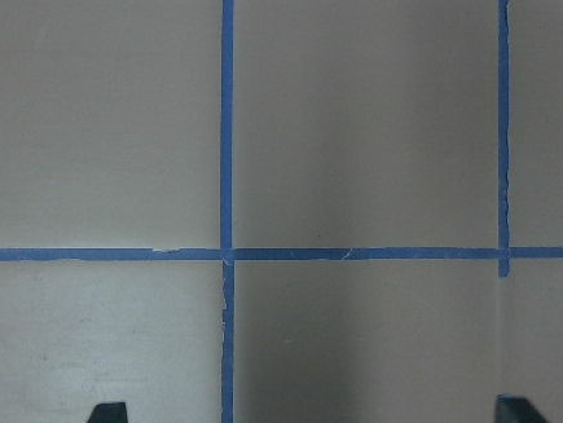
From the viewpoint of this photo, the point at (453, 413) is 53.0 centimeters away.
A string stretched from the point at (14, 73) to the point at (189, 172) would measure 16.8 centimeters.
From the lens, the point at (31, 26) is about 49.6 centimeters away.
